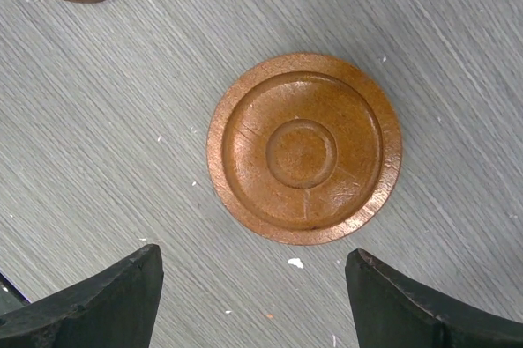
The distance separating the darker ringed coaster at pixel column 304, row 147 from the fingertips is 9.2 cm.
